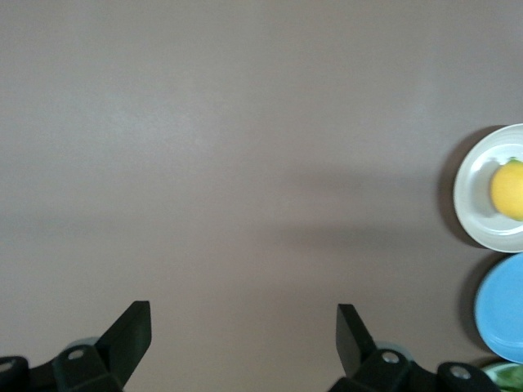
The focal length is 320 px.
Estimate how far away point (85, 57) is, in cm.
45.3
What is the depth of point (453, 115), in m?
0.481
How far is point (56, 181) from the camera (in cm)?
47.7
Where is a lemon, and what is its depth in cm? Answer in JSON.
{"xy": [508, 189], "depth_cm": 44.5}
